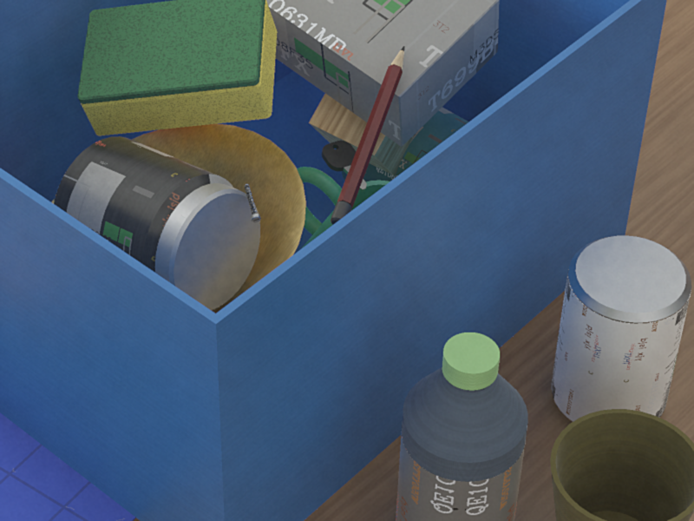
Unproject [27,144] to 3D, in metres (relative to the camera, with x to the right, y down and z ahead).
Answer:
(-0.210, -0.076, 1.174)

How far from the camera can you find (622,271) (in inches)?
42.26

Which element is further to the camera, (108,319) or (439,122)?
(439,122)

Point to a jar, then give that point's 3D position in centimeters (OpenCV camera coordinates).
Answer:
(165,216), at (-10.3, -2.5, 101.3)

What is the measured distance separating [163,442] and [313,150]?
1.230ft

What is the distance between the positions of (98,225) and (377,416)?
0.669 ft

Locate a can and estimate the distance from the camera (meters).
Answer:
[619, 327], 1.053 meters

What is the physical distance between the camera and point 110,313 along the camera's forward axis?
3.123 feet

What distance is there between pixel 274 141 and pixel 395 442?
294 millimetres

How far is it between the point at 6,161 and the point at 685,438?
470mm

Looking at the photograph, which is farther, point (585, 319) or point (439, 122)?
point (439, 122)

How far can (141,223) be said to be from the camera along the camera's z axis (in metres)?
1.01

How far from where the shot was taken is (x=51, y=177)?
1210mm

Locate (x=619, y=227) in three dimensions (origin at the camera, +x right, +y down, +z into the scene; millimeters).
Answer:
(189, -23, 1238)

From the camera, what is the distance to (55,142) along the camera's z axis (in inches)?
47.05

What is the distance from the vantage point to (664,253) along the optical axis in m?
1.08

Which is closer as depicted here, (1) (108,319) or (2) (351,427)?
(1) (108,319)

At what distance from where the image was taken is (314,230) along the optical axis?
1166 millimetres

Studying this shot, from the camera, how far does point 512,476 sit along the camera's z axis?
3.243 ft
